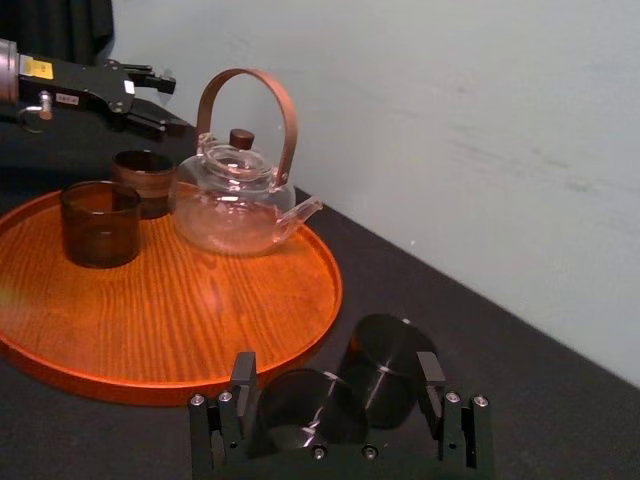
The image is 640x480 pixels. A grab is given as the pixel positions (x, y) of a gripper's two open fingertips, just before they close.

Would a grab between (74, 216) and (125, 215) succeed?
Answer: No

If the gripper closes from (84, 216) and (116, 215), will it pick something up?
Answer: No

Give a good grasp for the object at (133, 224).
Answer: [[47, 223], [151, 225]]

